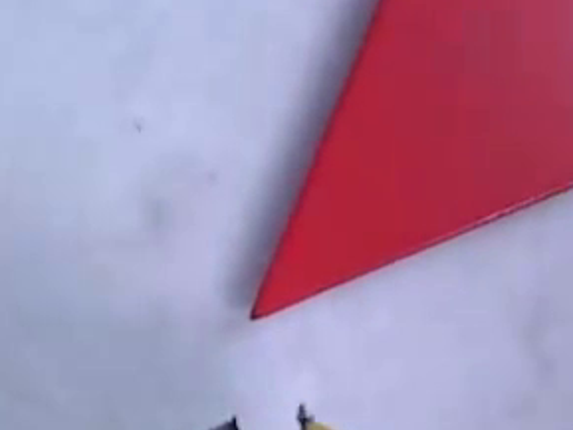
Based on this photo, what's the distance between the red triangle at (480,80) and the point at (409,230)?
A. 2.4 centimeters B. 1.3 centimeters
A
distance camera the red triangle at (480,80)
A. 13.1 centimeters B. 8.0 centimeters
A
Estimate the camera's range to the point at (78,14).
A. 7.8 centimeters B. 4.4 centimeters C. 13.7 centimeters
C
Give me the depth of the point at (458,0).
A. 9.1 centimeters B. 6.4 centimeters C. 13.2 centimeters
C
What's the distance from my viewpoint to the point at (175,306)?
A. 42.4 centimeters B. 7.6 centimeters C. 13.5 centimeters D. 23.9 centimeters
C
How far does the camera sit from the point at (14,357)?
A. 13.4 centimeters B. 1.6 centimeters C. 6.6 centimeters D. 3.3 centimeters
A
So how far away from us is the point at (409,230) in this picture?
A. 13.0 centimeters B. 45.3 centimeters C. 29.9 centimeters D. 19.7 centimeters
A
